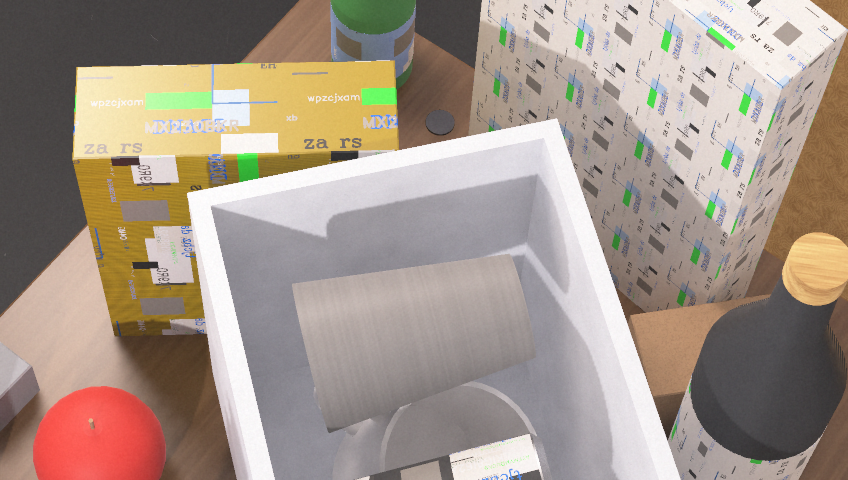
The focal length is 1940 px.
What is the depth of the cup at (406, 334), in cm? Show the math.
True span ≈ 11.2 cm
Opposite edges: (308, 359), (525, 304)
Apparent span = √((525 − 308)² + (359 − 304)²) = 224 px
Depth = focal length × true span ÷ apparent span = 1940 × 11.2 ÷ 224 = 97.0 cm
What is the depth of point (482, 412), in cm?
107.5
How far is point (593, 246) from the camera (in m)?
0.998
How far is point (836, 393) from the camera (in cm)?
99.1
